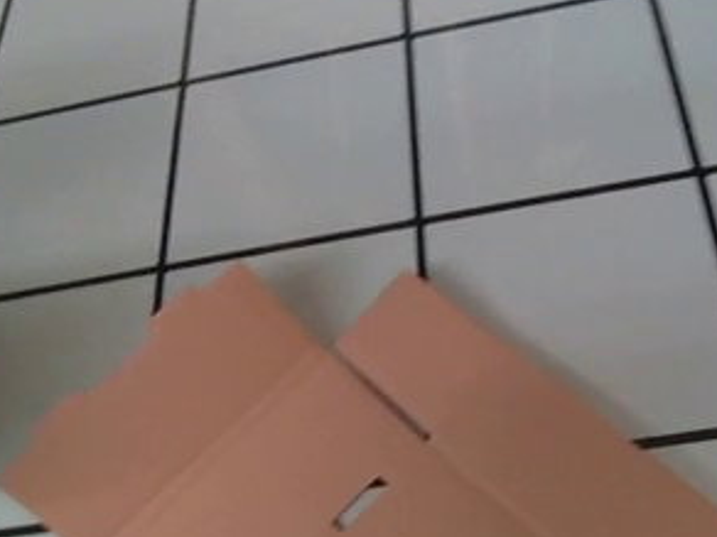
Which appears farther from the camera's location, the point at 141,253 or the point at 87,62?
the point at 87,62

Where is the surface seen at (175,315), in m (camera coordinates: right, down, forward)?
(-0.065, 0.017, 0.353)

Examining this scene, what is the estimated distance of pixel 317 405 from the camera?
1.042ft

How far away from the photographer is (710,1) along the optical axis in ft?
1.246

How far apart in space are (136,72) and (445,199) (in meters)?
0.171

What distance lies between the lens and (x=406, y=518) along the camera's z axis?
0.941ft

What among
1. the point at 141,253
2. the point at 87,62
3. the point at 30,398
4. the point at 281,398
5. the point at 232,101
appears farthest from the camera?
the point at 87,62

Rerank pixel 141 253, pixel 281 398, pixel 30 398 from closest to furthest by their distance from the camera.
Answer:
pixel 281 398 < pixel 30 398 < pixel 141 253

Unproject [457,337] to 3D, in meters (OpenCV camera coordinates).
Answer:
(0.033, 0.023, 0.317)

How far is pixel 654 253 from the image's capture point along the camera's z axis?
1.044ft

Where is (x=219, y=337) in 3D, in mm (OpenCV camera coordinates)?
(-48, 25, 344)

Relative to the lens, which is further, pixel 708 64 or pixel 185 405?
pixel 708 64

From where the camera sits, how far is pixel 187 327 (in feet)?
1.146

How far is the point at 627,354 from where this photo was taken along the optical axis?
11.77 inches

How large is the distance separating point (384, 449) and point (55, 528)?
0.112 metres

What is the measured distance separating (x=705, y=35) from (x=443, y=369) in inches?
6.73

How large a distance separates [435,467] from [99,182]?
19.9cm

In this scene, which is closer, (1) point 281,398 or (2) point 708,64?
(1) point 281,398

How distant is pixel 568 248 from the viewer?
32.9 cm

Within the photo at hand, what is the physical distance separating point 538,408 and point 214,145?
184 millimetres

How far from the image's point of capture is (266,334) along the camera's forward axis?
338mm

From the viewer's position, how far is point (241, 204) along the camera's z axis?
0.383m

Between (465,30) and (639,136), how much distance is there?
0.311 feet
